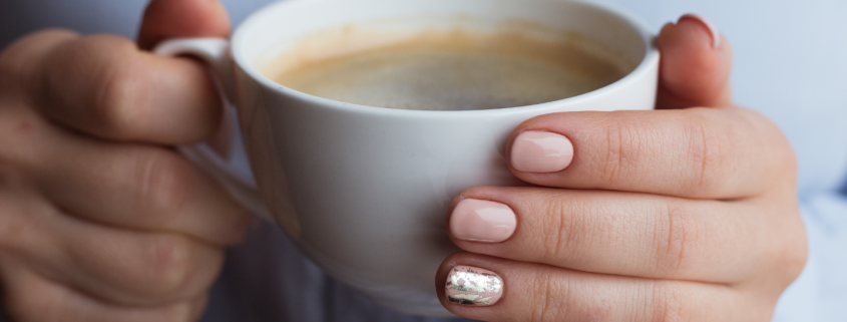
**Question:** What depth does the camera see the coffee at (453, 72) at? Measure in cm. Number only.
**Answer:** 19.3

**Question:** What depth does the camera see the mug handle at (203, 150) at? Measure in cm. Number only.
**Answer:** 17.8

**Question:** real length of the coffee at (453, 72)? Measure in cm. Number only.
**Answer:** 8.6

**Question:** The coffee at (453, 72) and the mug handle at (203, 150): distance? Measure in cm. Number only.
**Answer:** 6.3

